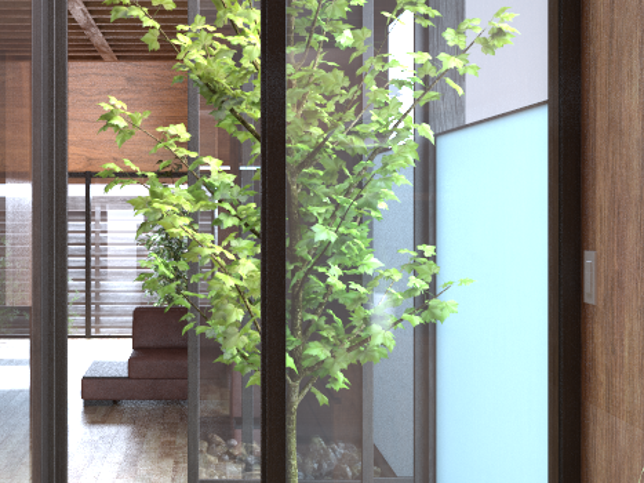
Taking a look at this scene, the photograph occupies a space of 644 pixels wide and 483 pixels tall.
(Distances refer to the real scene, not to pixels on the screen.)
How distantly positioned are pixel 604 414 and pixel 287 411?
0.74 metres

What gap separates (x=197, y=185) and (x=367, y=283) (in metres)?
1.36

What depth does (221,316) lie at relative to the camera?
3814 mm

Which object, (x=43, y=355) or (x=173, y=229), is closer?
(x=173, y=229)

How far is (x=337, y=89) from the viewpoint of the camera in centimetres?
302

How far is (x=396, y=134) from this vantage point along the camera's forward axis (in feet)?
9.97

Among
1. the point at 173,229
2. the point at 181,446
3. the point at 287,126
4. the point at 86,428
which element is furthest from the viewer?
the point at 86,428

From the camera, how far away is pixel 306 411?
304 cm

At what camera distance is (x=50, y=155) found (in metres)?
4.93

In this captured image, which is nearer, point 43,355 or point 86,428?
point 43,355

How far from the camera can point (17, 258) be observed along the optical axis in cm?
413

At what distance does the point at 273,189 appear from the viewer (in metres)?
2.99

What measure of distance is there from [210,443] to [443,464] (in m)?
2.18

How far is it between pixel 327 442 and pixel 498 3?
1.16m

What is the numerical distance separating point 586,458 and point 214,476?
237cm

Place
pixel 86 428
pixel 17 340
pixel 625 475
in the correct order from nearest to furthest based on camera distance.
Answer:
1. pixel 625 475
2. pixel 17 340
3. pixel 86 428

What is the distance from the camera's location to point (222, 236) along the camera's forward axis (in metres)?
5.08

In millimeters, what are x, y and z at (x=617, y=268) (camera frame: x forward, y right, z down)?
(2813, 656, 59)

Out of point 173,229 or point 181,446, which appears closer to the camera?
point 173,229

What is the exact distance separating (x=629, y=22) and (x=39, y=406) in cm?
288

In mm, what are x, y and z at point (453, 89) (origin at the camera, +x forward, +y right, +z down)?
(3046, 320, -376)

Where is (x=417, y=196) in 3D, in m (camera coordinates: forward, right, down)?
(3.05, 0.23, -0.11)

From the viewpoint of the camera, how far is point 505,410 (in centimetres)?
308
